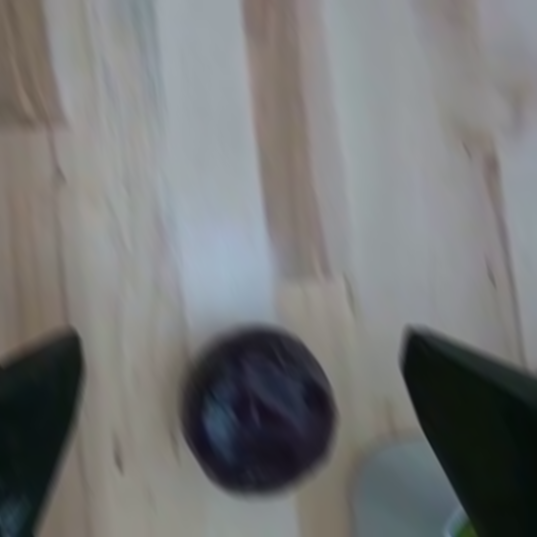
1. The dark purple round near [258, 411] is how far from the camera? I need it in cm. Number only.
17.7
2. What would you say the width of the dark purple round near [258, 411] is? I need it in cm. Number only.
6.0
